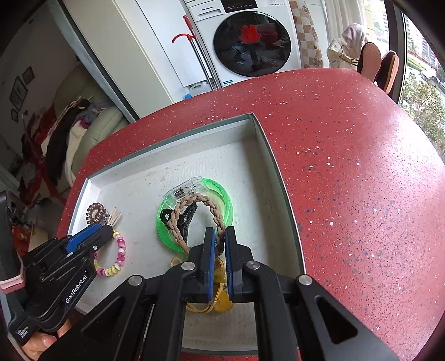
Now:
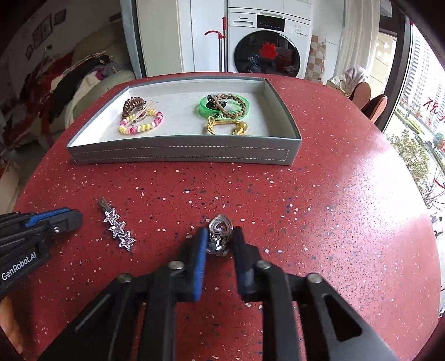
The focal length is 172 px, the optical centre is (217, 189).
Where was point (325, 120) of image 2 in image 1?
[363, 165]
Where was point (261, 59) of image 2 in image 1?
[246, 44]
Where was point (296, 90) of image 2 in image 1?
[305, 99]
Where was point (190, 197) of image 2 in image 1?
out of view
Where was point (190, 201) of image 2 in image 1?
out of view
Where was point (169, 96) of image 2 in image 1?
[132, 181]
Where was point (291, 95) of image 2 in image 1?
[301, 118]
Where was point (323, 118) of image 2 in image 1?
[359, 161]
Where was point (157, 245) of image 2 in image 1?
out of view
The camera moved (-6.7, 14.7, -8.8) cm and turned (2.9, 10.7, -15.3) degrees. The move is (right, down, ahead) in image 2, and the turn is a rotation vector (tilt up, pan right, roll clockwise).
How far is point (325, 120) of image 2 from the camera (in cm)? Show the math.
Match in image 1: (363, 165)
Lens distortion: too large to triangulate
Estimated depth: about 24.9 cm
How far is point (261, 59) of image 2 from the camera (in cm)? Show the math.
Match in image 1: (246, 44)
Lens distortion: too large to triangulate
Estimated depth: about 95.0 cm
